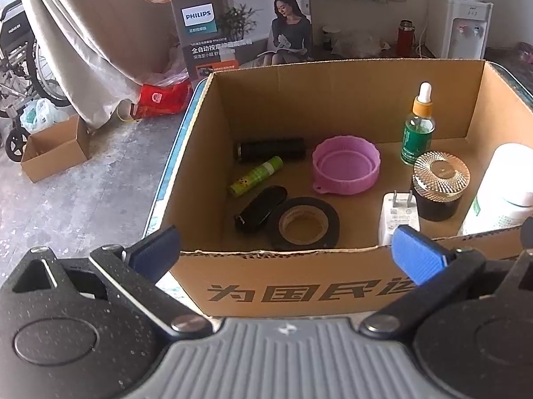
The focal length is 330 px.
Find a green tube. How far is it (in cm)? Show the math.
Pixel: (256, 175)
Endpoints: (232, 193), (281, 159)
Span in the image = √((281 - 232)² + (193 - 159)²) = 60 px
True span ≈ 6.9 cm
Depth = focal length · true span / span in the image = 330 · 6.9 / 60 = 38.0 cm
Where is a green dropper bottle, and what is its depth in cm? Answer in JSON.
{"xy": [419, 126], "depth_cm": 33.4}
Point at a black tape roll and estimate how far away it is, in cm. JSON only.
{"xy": [303, 223], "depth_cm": 31.6}
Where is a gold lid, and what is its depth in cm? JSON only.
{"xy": [441, 183], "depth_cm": 28.4}
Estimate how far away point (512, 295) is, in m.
0.060
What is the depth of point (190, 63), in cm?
109.3
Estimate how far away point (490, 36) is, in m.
1.596
